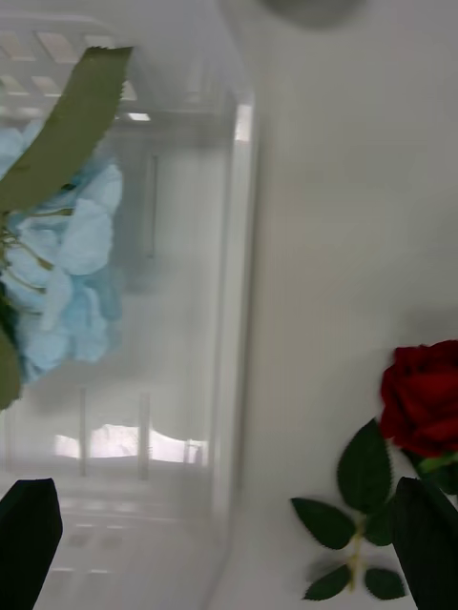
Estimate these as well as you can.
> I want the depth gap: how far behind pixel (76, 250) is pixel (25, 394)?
It's 0.110 meters farther away.
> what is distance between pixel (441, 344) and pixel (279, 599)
The distance is about 0.256 meters.
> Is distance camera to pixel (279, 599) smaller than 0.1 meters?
no
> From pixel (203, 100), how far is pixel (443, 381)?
Around 0.243 meters.
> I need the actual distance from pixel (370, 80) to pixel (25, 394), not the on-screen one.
It comes to 0.359 meters.
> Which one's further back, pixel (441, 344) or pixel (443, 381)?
That's pixel (441, 344).
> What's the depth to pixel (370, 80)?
The camera is 0.275 meters from pixel (370, 80).
